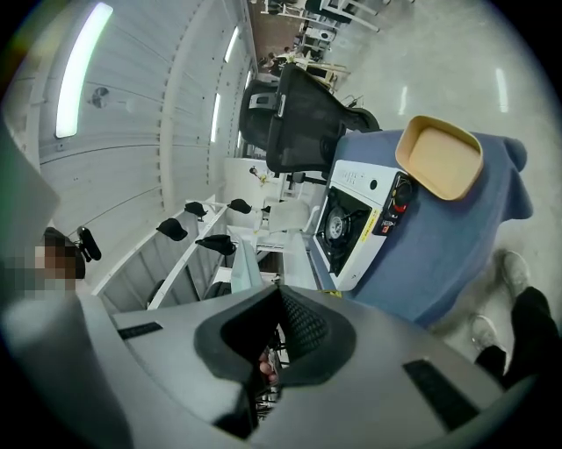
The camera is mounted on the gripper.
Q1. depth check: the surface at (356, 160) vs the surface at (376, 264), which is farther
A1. The surface at (356, 160)

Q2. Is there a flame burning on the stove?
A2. No, there is no flame visible on the burner.

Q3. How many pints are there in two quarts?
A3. Four pints

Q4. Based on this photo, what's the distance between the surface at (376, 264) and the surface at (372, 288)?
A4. Roughly 6.6 cm

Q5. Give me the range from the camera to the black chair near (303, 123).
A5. Roughly 50.6 cm

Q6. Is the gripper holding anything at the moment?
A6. No, it looks empty

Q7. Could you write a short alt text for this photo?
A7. A fisheye view from a gripper shows a portable gas stove and a tan tray on a blue cloth in a large workshop-like room.

